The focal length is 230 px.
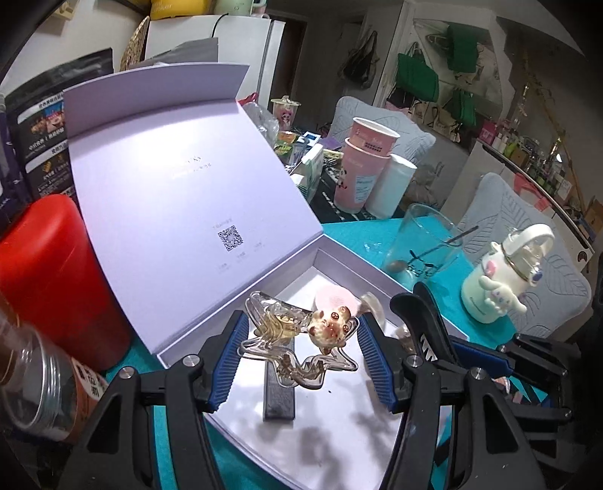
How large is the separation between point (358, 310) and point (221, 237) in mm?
163

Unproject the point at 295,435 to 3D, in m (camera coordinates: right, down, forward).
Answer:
(-0.004, 0.160, 0.160)

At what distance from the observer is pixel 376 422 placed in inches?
6.95

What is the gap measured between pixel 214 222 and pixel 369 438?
0.25m

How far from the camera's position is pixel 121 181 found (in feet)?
0.49

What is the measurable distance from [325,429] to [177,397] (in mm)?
172

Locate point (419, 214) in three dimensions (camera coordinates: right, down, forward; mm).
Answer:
(169, -58, 293)

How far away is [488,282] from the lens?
24.8 centimetres

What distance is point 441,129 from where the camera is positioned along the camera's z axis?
1795 mm

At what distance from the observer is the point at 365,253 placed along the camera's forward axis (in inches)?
13.87

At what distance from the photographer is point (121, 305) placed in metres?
0.13

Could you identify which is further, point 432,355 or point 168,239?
point 168,239

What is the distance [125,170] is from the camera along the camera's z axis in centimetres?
15.1

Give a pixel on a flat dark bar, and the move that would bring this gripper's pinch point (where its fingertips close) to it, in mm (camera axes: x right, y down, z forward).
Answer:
(279, 396), offset (-17, 84, 38)

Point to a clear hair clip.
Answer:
(298, 347)

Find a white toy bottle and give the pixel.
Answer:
(501,287)

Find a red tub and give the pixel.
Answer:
[49,279]

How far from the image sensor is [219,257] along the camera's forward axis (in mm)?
189

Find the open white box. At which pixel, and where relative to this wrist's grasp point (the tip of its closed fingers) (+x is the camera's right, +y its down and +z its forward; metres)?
(339, 445), offset (0.037, 0.140, 0.026)

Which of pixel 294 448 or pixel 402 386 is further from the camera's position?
pixel 294 448

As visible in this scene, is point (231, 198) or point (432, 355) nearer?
point (432, 355)

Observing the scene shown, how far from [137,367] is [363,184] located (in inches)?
16.90
